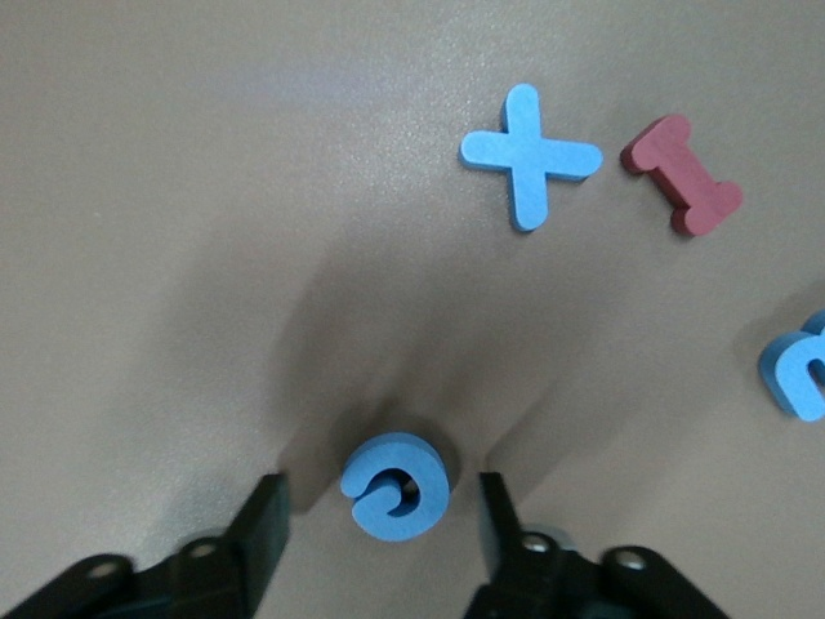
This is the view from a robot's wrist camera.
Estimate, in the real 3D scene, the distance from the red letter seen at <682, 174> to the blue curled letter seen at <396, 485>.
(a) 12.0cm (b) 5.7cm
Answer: (a) 12.0cm
